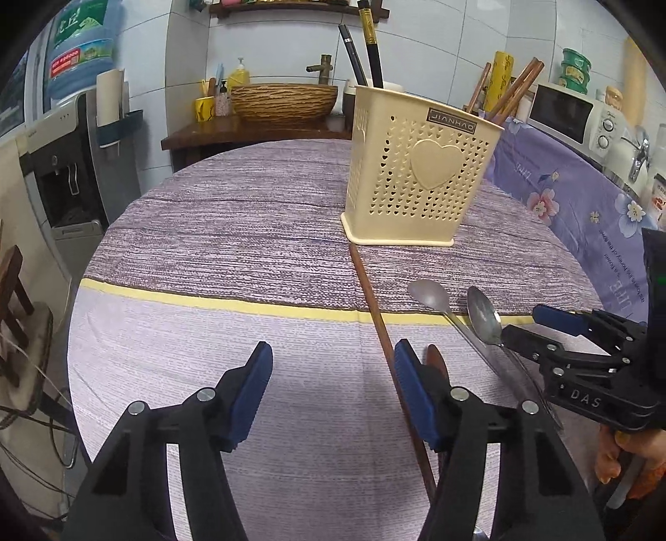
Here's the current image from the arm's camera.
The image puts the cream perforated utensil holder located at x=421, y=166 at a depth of 204mm.
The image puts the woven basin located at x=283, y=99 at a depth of 619mm.
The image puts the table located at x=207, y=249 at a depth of 232mm.
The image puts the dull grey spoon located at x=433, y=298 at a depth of 216mm.
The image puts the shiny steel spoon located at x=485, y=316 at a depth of 187mm.
